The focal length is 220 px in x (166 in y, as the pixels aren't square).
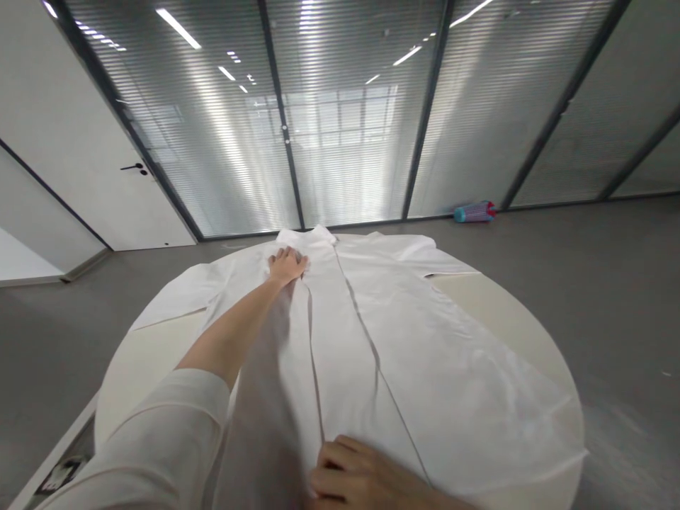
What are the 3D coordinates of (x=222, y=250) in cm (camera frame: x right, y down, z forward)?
(-113.6, -6.5, 204.4)

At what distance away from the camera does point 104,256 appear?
2.088 metres

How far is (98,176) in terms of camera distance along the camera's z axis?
1.583 m

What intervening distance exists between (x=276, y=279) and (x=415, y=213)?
7.335ft

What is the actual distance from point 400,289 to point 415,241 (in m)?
0.234

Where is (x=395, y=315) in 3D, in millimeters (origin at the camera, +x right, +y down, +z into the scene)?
(105, 155, 450)

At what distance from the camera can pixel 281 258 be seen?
1.826 ft

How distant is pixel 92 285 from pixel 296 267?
2.479m

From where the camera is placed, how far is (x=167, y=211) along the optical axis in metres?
1.883

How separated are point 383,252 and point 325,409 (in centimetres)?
46.3

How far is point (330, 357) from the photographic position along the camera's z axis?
1.155ft

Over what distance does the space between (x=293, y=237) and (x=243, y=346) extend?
0.475 meters

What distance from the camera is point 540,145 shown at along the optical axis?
2488mm

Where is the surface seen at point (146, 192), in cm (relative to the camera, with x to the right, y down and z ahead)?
(-167.3, -71.7, 174.5)

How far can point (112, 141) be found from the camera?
142.4 centimetres

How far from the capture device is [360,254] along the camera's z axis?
2.090ft

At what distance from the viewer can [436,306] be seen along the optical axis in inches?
18.55
